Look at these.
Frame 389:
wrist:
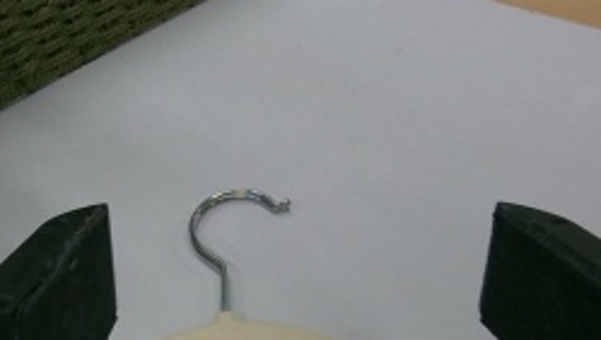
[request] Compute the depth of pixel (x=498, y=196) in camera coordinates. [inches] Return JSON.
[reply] {"result_in": 10.8}
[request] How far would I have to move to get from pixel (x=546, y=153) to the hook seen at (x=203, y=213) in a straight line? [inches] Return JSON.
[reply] {"result_in": 7.4}
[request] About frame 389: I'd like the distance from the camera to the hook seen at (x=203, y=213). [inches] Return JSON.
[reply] {"result_in": 10.8}
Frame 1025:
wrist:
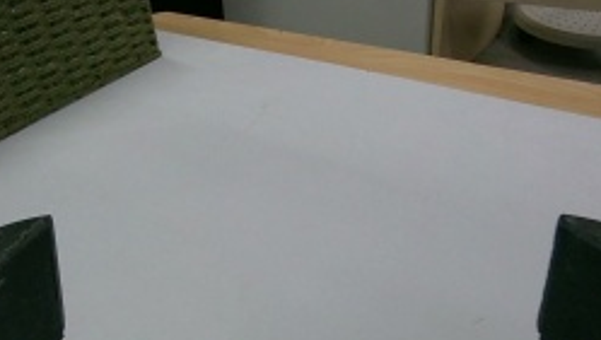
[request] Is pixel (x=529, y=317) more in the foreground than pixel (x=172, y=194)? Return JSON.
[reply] {"result": true}
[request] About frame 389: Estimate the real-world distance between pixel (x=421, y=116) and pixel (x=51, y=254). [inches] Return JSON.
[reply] {"result_in": 10.8}
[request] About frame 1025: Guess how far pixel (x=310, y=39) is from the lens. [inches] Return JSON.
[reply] {"result_in": 24.3}
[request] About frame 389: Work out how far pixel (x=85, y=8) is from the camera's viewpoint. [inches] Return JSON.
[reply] {"result_in": 14.6}
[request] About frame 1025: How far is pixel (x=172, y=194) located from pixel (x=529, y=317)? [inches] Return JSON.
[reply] {"result_in": 9.1}
